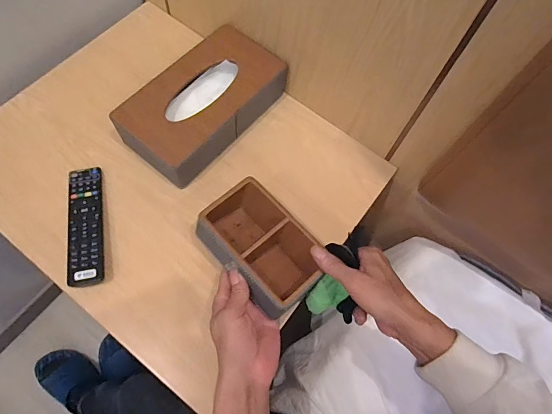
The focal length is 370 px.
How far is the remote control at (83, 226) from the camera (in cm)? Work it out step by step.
Edge pixels: (84, 169), (84, 287)
Real size across the line of sight: about 16.4 cm
Apparent size = 287 - 169 = 118 px
Distance = focal length * real size / apparent size = 370 * 16.4 / 118 = 51.4 cm
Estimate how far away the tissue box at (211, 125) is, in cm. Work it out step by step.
Edge pixels: (140, 157), (260, 44)
Real size across the line of sight: about 25.6 cm
Apparent size = sqrt((260 - 140)^2 + (157 - 44)^2) = 165 px
Distance = focal length * real size / apparent size = 370 * 25.6 / 165 = 57.4 cm
